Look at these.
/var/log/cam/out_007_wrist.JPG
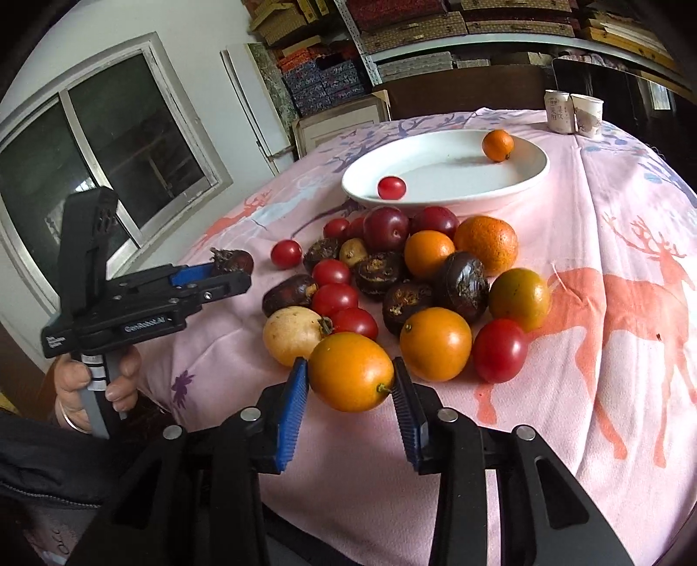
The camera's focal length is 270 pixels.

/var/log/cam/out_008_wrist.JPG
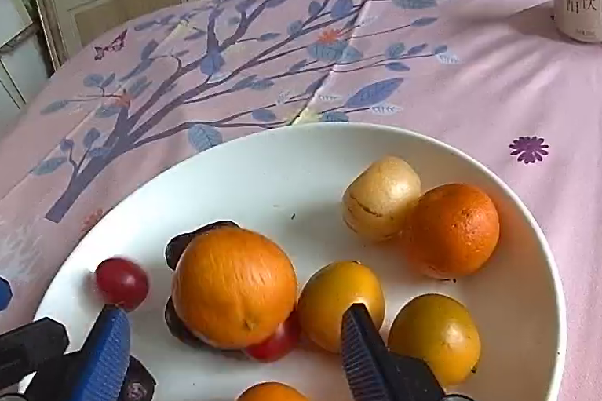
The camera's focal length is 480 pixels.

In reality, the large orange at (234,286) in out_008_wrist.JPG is 4.9 centimetres wide.
